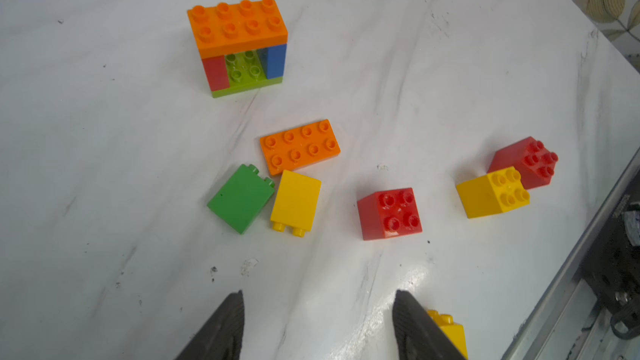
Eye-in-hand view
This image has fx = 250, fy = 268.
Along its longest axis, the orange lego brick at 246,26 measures 61 millimetres.
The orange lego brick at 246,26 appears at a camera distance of 175 millimetres.
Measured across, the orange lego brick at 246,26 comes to 33 millimetres.
